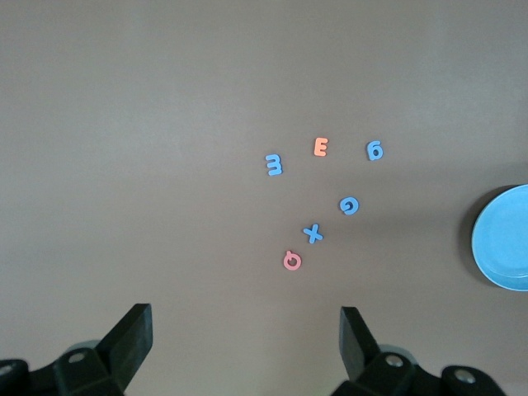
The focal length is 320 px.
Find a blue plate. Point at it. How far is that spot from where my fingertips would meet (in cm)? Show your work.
Where the fingertips would meet: pixel (246, 322), depth ≈ 16.4 cm
Blue plate: pixel (499, 243), depth ≈ 58.7 cm
Forward = object depth − fingertip depth = 58.7 − 16.4 = 42.3 cm
Right of the fingertips ≈ 44.2 cm
Down from the fingertips ≈ 1.6 cm
Distance = √(forward² + right² + down²) = √(42.3² + 44.2² + 1.6²) = 61.2 cm
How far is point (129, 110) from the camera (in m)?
0.586
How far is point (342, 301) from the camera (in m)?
0.625
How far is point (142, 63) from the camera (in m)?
0.572
